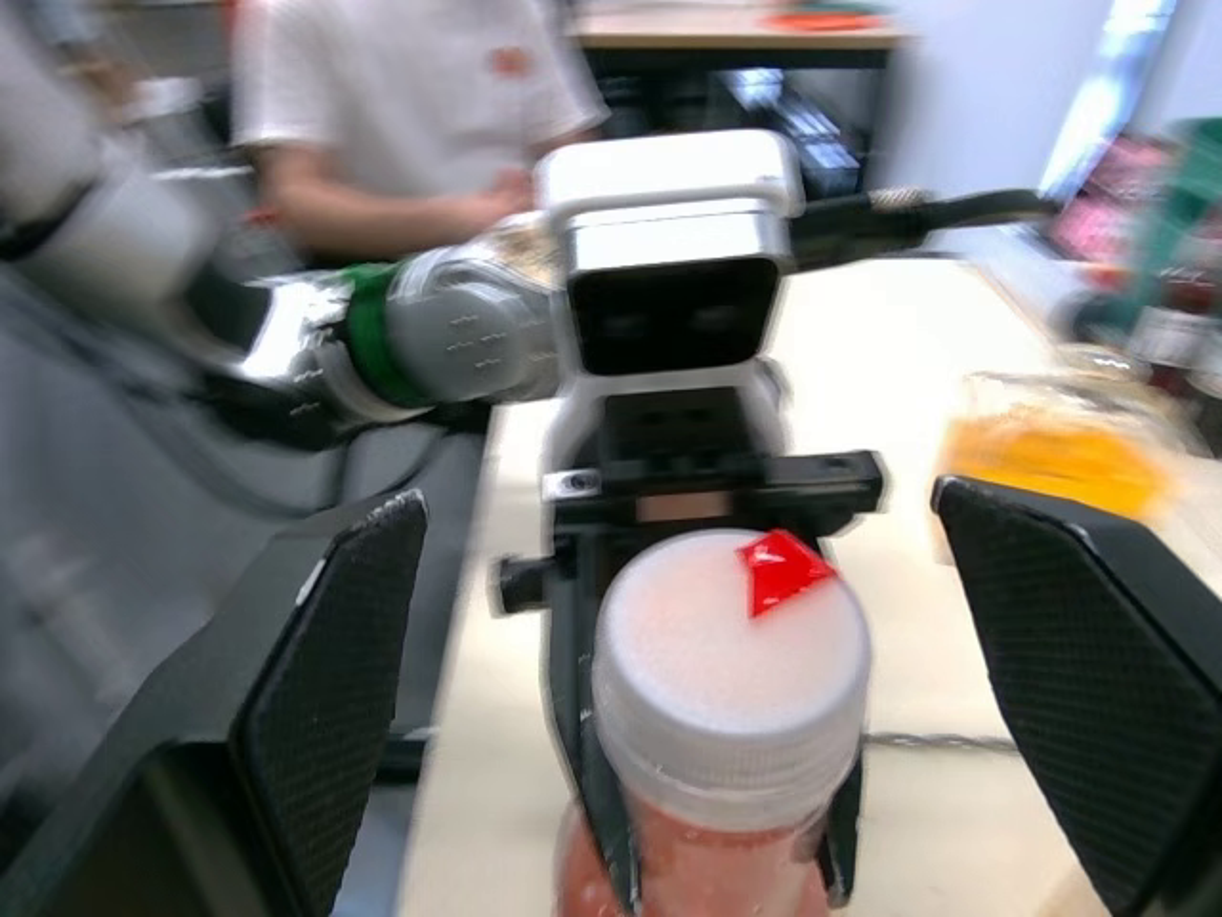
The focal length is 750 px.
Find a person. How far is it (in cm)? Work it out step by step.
Position in the image: (411, 115)
Edges: (233, 129), (592, 129)
Apparent size = 592 - 233 = 359 px
Actual size ≈ 45.4 cm
Distance from the camera = focal length · actual size / apparent size = 750 · 45.4 / 359 = 94.8 cm
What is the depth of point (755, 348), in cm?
15.0
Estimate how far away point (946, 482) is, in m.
0.102
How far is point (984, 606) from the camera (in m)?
0.091
